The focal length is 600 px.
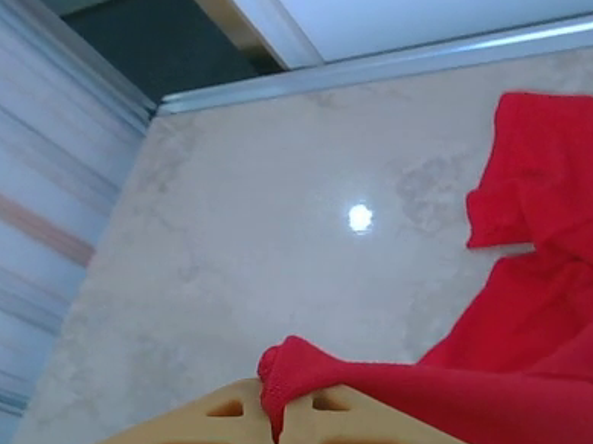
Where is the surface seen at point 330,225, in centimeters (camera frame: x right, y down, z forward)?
(3.5, 0.3, 63.7)

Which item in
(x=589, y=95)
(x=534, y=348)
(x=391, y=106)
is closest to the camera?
(x=534, y=348)

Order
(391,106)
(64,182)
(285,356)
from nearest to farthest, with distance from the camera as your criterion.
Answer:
1. (285,356)
2. (391,106)
3. (64,182)

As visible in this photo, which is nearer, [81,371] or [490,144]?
[490,144]

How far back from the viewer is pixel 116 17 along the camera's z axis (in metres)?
3.175

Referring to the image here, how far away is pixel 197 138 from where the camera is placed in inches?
33.09

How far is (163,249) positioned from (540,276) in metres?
0.457

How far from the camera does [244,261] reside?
2.222ft

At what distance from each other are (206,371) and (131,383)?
0.355ft

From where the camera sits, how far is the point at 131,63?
282.9 centimetres

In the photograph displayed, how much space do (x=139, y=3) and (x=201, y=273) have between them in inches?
109.83

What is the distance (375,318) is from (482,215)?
13.3cm

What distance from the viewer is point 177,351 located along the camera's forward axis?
2.186 ft

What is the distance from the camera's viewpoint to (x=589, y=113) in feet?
1.700

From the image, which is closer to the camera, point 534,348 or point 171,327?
point 534,348

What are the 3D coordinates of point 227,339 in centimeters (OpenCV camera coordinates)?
(-7.3, 12.2, 63.6)

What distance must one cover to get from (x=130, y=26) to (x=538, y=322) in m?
2.988

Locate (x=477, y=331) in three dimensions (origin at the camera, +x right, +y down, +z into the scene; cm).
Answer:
(14.3, 8.6, 48.5)

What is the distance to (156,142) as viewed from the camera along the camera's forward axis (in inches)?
35.14

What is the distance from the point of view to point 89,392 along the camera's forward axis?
71.1 centimetres

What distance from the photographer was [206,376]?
62.8 cm

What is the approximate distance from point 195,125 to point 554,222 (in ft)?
1.740

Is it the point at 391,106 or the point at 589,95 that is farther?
the point at 391,106
